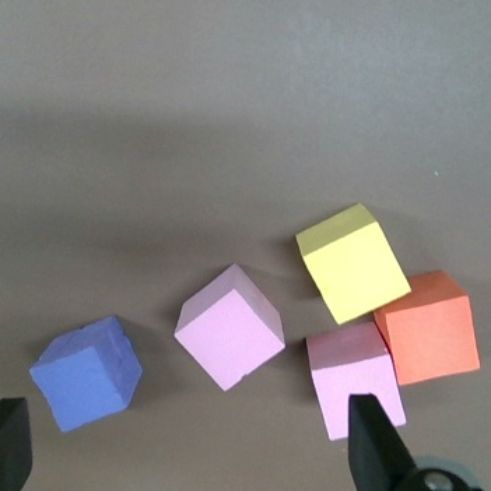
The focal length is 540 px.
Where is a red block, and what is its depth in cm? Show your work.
Position in the image: (425, 328)
Endpoints: (415, 275), (436, 377)
Size in pixels = sqrt((436 - 415)**2 + (377 - 275)**2) = 104 px
Actual size ~ 7.9 cm
Distance from the camera = focal length * actual size / size in pixels = 540 * 7.9 / 104 = 41.0 cm
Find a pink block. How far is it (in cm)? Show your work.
Position in the image: (351, 363)
Endpoints: (316, 389), (393, 371)
Size in pixels = sqrt((393 - 316)**2 + (389 - 371)**2) = 79 px
Actual size ~ 5.9 cm
Distance from the camera = focal length * actual size / size in pixels = 540 * 5.9 / 79 = 40.3 cm
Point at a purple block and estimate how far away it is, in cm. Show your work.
Position in the image: (87, 374)
Endpoints: (43, 395), (133, 353)
Size in pixels = sqrt((133 - 43)**2 + (395 - 353)**2) = 99 px
Actual size ~ 7.9 cm
Distance from the camera = focal length * actual size / size in pixels = 540 * 7.9 / 99 = 43.1 cm
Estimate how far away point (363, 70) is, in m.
0.414
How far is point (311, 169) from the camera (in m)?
0.432
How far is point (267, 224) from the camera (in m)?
0.444
